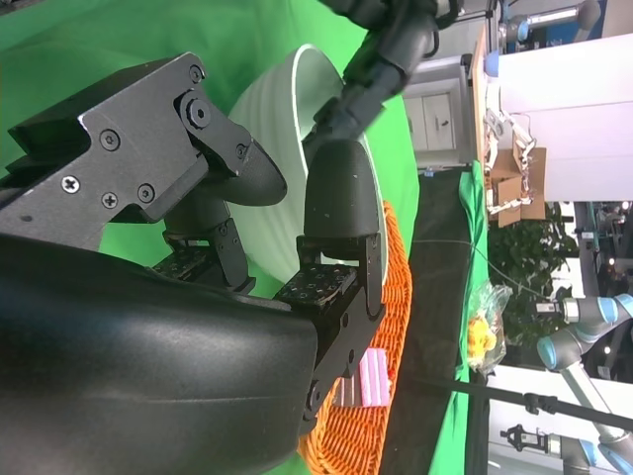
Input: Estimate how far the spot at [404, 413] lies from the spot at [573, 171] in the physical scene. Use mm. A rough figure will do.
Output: 2034
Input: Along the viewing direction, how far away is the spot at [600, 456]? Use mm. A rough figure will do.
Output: 1200
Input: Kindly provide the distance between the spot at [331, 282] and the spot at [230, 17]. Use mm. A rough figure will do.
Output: 271
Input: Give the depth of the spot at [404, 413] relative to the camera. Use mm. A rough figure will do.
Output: 850
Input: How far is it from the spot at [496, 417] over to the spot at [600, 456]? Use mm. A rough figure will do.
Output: 307
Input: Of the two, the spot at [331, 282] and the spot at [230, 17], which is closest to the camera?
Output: spot at [331, 282]
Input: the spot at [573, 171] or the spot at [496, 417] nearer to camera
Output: spot at [496, 417]
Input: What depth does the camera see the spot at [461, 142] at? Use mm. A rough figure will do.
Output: 2074
